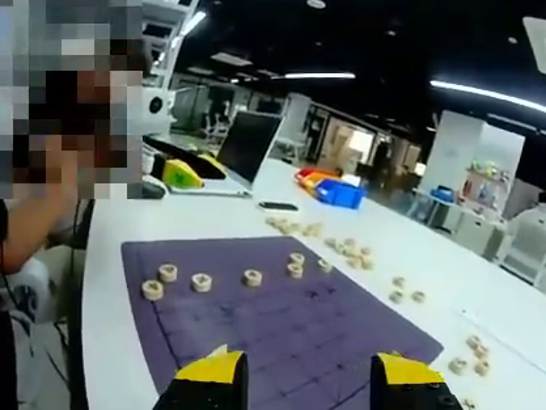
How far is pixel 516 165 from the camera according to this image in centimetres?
270.2

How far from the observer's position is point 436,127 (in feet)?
15.47

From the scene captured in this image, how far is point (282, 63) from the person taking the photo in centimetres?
508.0

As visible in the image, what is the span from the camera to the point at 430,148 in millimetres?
4798

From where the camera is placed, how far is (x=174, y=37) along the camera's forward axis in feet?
6.12

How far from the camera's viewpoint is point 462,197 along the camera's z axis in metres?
3.10

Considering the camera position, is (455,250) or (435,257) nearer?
(435,257)

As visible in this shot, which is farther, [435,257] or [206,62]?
[206,62]

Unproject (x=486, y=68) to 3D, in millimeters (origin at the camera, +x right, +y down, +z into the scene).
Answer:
(2471, -1745, 2277)

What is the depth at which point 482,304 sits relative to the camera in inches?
18.03

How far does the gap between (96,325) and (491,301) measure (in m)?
0.76

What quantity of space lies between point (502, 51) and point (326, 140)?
3749 millimetres

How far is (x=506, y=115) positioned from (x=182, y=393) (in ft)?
18.07

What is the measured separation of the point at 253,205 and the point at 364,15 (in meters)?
3.01

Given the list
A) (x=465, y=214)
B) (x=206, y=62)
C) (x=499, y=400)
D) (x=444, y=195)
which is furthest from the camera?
(x=206, y=62)

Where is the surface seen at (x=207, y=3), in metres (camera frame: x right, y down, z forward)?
(-1.038, -2.887, 3.094)

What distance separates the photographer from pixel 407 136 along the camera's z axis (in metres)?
4.93

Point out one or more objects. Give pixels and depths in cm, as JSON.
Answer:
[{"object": "laptop", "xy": [238, 151], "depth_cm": 95.9}, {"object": "mat", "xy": [276, 343], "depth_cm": 28.2}]
